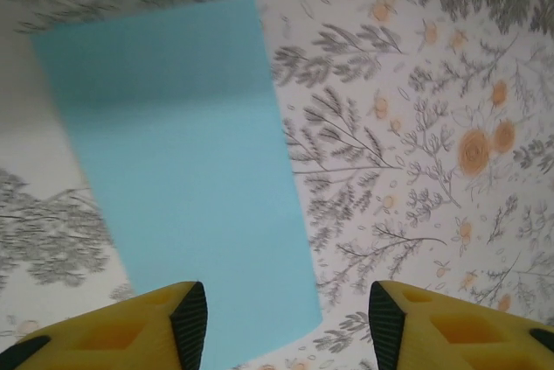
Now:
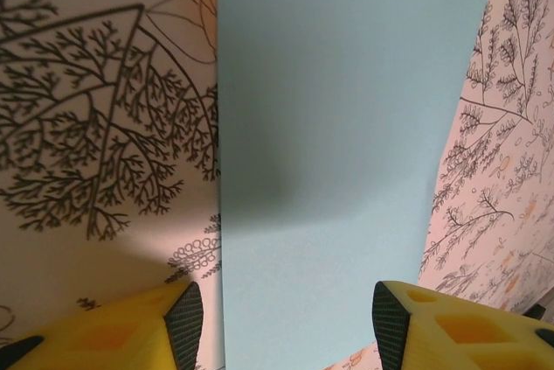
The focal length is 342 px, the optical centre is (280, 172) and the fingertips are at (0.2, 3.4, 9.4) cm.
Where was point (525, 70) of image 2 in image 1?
[359, 139]
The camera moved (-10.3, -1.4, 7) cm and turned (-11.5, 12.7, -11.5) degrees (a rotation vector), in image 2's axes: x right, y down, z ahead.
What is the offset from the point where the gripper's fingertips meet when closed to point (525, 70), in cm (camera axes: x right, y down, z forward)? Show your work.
Match in image 1: (359, 139)
Lens distortion: small
With the camera's turn undone = (359, 139) rotated by (11.5, -12.7, 11.5) degrees = (295, 79)
Parallax in x = 295 - 525 = -230 px
Pixels from centre = 295 - 280 = 15 px
Depth = (focal length · move right - pixels from centre · move ahead) / parallax = (342 · (-10.3) - 15 · 7) / (-230) = (-3522.6 - 105) / (-230) = -3627.6 / (-230) = 15.8 cm
Right of the camera ≈ 11.5 cm
Down from the camera ≈ -4.7 cm
From the fingertips = (right, down, depth) - fingertips = (11.5, -4.7, 15.8) - (0.2, 3.4, 9.4) = (11.3, -8.1, 6.4) cm
Would closing now pinch that exact spot? no
